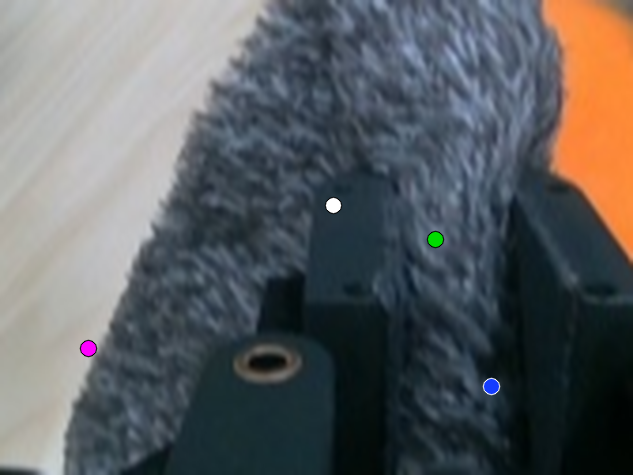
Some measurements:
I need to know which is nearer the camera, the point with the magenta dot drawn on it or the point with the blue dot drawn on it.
point with the blue dot drawn on it
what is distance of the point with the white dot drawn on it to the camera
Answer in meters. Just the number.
0.091
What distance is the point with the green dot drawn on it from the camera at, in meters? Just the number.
0.090
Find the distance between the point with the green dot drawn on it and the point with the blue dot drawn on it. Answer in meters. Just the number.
0.017
